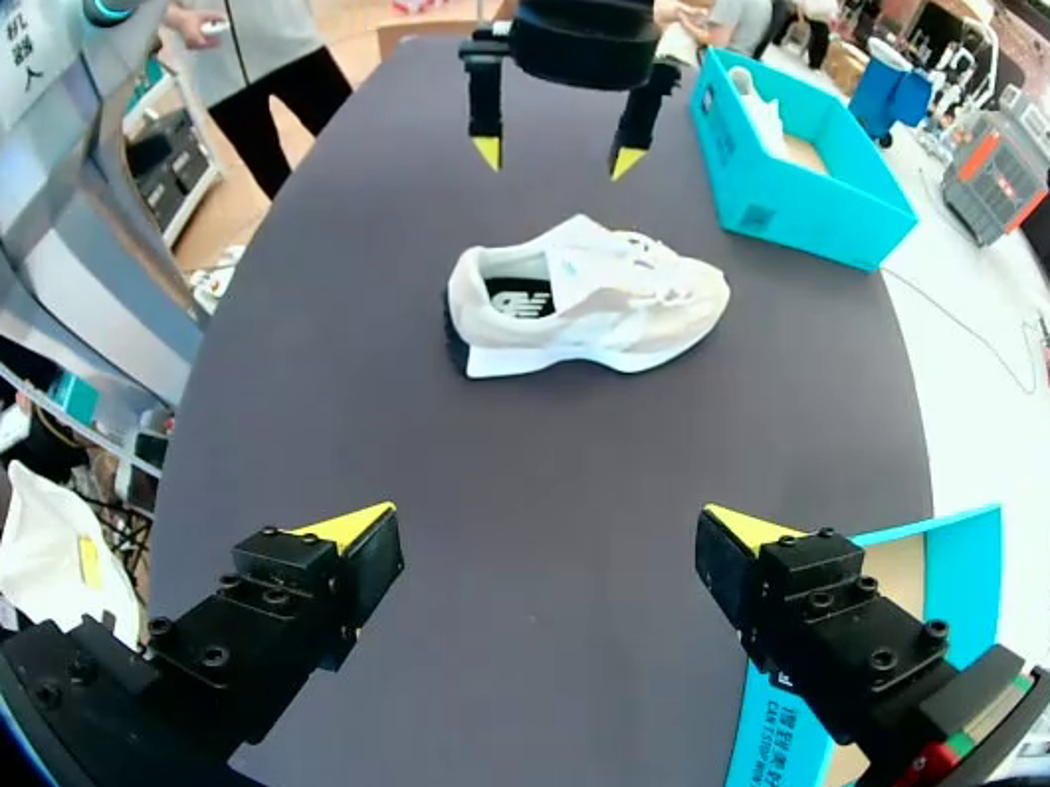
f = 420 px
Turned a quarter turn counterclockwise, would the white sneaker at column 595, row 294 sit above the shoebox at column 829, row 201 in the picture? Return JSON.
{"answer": "no"}
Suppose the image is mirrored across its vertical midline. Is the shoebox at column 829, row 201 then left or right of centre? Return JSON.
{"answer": "left"}
